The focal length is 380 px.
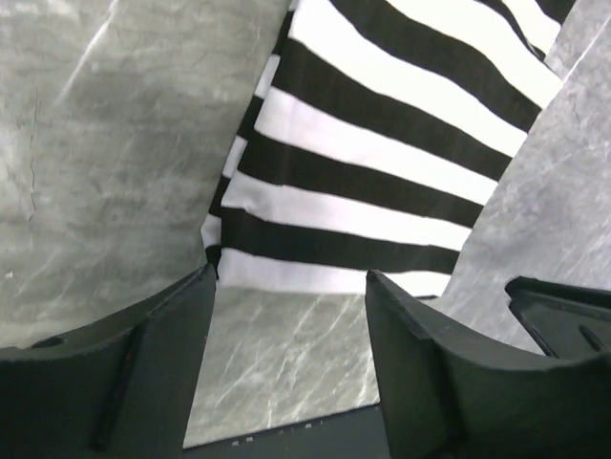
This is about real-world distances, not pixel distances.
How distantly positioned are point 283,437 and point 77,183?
0.232 meters

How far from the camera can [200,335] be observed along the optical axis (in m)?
0.129

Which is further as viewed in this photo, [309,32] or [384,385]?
[309,32]

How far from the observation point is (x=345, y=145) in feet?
0.627

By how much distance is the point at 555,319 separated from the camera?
0.672 feet

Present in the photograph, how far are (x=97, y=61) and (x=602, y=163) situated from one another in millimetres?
475

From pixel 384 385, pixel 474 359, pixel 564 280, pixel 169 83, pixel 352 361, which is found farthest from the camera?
pixel 564 280

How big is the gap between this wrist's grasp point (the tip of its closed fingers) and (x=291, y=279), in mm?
48

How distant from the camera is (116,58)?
0.135m

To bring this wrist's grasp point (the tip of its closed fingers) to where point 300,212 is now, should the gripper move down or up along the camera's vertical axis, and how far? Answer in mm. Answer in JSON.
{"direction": "up", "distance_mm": 27}

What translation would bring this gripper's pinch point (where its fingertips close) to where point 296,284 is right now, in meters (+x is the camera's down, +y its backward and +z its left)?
(0.010, -0.051, -0.002)

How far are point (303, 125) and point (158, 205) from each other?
0.244 ft

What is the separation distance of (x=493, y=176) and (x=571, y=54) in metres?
0.120

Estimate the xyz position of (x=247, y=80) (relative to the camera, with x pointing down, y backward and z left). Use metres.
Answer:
(-0.066, -0.163, 0.025)

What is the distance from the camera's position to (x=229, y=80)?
159 millimetres

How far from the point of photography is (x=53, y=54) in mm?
125

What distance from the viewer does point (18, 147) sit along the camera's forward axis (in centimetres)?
13.0

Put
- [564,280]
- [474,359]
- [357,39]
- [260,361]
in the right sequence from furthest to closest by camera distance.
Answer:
[564,280] > [260,361] > [357,39] > [474,359]

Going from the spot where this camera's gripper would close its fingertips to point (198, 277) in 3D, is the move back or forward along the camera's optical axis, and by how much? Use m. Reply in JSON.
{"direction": "back", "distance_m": 0.019}

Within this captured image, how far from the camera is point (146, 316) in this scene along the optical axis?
0.092 meters

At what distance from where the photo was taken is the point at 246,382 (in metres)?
0.238

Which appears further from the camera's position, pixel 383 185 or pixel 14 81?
pixel 383 185

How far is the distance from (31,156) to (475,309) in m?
0.375

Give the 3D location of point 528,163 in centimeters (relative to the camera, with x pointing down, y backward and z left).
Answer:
(-5.8, -31.6, -19.1)

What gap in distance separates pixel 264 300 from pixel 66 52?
0.149 m

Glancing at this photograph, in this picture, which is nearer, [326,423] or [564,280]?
[326,423]

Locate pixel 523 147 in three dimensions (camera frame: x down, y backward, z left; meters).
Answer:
(-0.069, -0.302, -0.179)
